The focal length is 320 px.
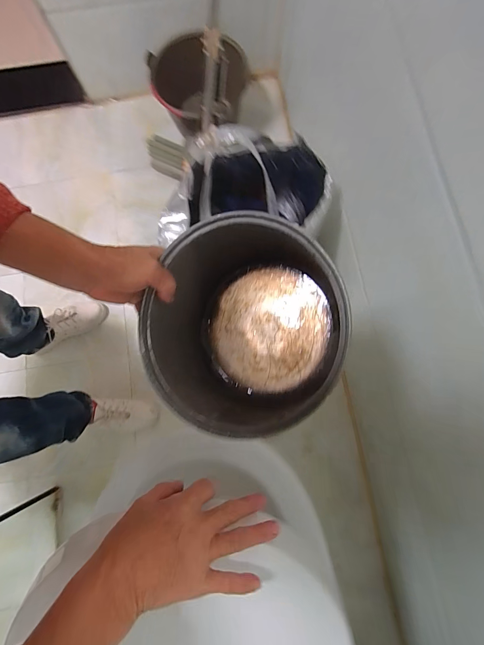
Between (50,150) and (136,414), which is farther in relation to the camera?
(50,150)

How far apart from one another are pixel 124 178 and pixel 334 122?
2.278 ft

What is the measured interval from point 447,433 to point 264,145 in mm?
751

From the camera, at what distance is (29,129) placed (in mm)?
1013

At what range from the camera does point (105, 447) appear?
870 millimetres

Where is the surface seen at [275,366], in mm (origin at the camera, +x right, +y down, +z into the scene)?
(41, 53, 384)

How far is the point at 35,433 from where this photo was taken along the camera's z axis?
0.63m

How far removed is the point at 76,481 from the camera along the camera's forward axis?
2.762 feet

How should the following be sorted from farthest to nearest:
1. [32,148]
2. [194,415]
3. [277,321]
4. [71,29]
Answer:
1. [32,148]
2. [71,29]
3. [277,321]
4. [194,415]

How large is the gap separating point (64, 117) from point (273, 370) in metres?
1.14

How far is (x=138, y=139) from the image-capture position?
0.96 m

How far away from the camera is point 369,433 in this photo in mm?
792

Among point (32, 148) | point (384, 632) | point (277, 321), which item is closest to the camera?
point (277, 321)

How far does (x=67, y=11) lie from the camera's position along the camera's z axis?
0.78 m

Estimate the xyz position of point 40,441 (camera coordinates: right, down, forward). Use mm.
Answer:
(-405, 238, 635)

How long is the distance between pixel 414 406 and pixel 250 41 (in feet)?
3.94

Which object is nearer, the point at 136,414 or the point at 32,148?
the point at 136,414

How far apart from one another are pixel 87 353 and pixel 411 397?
2.890 ft

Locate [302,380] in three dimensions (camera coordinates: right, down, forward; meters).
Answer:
(0.071, 0.069, 0.373)

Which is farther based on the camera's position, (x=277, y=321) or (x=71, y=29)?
(x=71, y=29)

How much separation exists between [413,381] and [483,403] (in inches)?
5.48

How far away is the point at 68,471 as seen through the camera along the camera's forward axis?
33.40 inches

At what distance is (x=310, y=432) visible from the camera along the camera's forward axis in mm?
845
